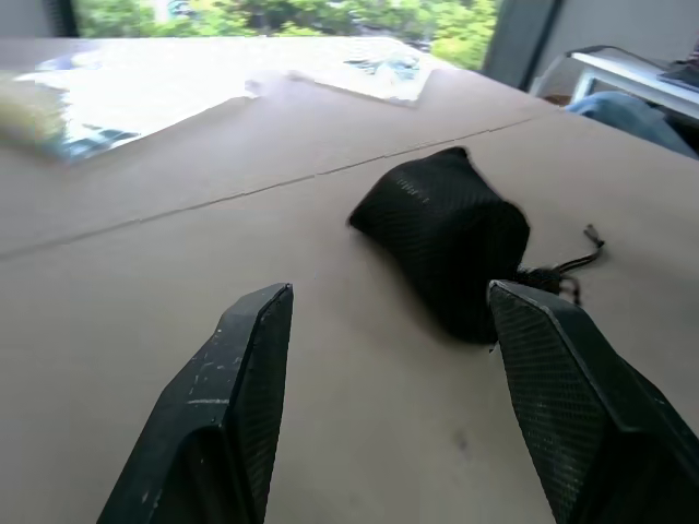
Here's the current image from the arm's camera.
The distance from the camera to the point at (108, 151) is 32.5 cm.
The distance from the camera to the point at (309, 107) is 46.9 cm.
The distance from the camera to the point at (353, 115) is 47.5 cm.
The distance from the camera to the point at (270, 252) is 26.1 cm.
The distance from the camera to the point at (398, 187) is 25.5 cm.
